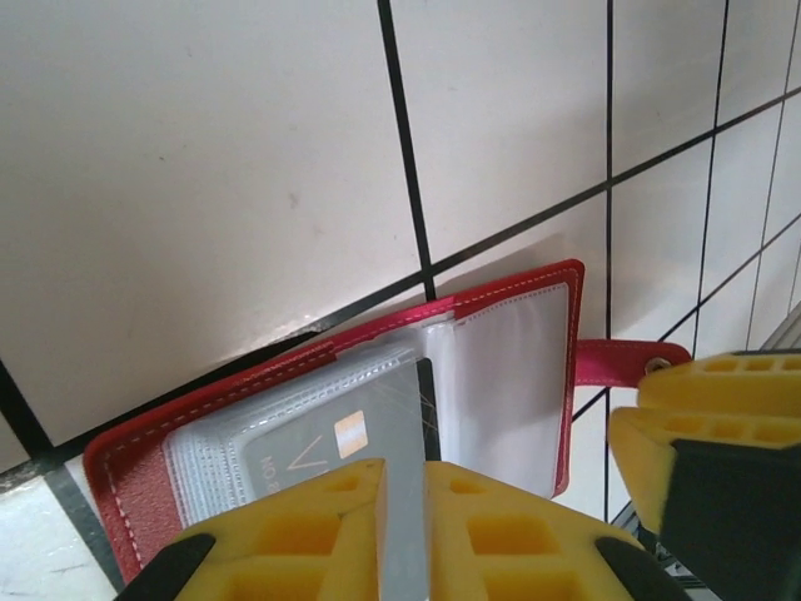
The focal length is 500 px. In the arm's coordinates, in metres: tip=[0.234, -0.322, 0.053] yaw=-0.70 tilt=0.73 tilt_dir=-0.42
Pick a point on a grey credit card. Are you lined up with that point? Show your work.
Grey credit card: at (382, 415)
Where the gripper would land, going straight down: (318, 420)
Error right in the image ≈ 0.019 m
Error up in the image ≈ -0.005 m
Image right, in the arm's axes = (cos(yaw), sin(yaw)) = (cos(-0.70), sin(-0.70)) = (0.765, -0.644)
Image up, in the arm's axes = (-sin(yaw), cos(yaw)) = (0.644, 0.765)
Move = error right × image right + error up × image up = 0.019 × (0.765, -0.644) + (-0.005) × (0.644, 0.765) = (0.011, -0.016) m
New position = tip + move = (0.234, -0.322) + (0.011, -0.016) = (0.245, -0.338) m
Length of the move = √(0.011² + (-0.016)²) = 0.019 m
Lined up (within 0.02 m)? 0.019 < 0.02, so yes
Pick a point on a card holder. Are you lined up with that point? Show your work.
Card holder: at (133, 495)
Where the gripper would land, going straight down: (318, 420)
Error right in the image ≈ -0.040 m
Error up in the image ≈ -0.006 m
Image right, in the arm's axes = (cos(yaw), sin(yaw)) = (cos(-0.70), sin(-0.70)) = (0.765, -0.644)
Image up, in the arm's axes = (-sin(yaw), cos(yaw)) = (0.644, 0.765)
Move = error right × image right + error up × image up = -0.040 × (0.765, -0.644) + (-0.006) × (0.644, 0.765) = (-0.034, 0.021) m
New position = tip + move = (0.234, -0.322) + (-0.034, 0.021) = (0.200, -0.301) m
Length of the move = √((-0.034)² + 0.021²) = 0.040 m
Lined up (within 0.02 m)? 0.040 ≥ 0.02, so no
